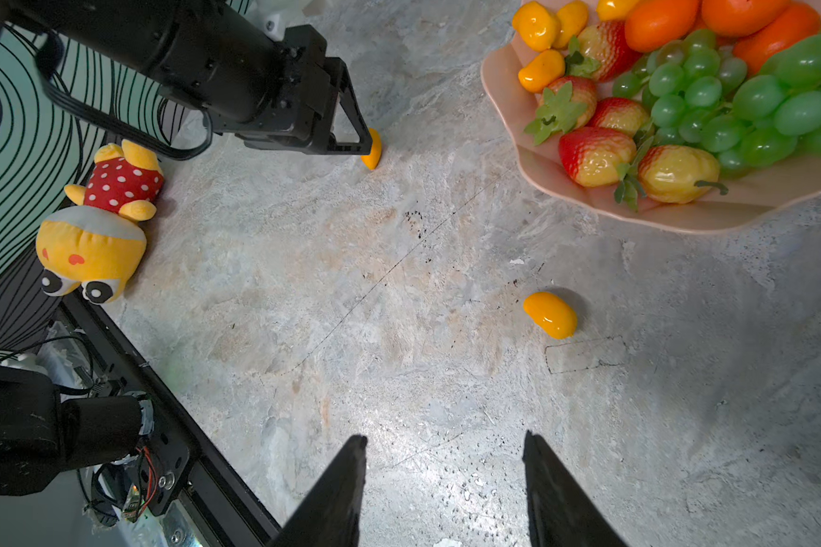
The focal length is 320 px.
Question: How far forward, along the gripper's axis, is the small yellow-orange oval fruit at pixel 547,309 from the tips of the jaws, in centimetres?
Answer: 13.0 cm

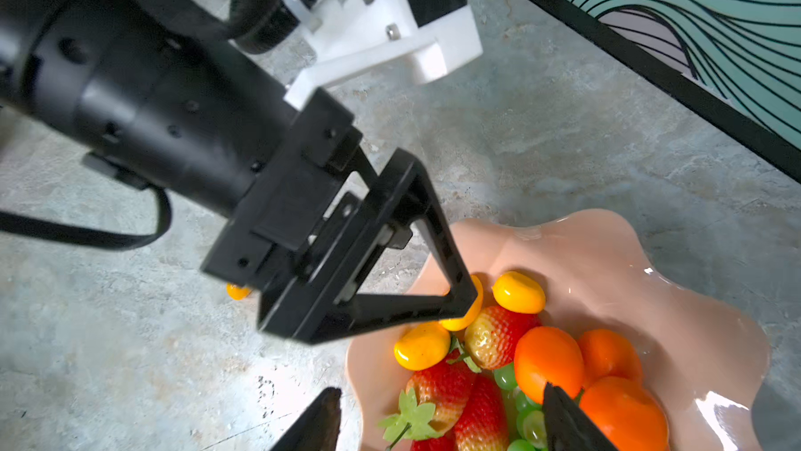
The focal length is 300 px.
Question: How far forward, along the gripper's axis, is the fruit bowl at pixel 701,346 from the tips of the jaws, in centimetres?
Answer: 6.9 cm

